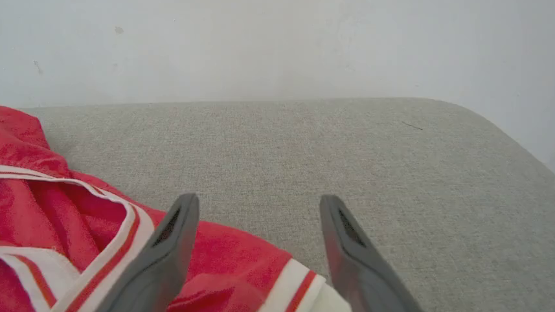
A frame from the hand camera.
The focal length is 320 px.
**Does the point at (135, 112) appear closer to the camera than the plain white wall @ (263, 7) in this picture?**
yes

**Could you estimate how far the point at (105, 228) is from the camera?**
The camera is 16.7 cm from the point at (105, 228).

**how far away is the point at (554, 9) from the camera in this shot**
Somewhere near 45.1 cm.

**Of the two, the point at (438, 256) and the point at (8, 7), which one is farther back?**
Probably the point at (8, 7).

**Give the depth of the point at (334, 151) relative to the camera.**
Maybe 27.1 cm.

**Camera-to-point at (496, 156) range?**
Looks like 29.1 cm.

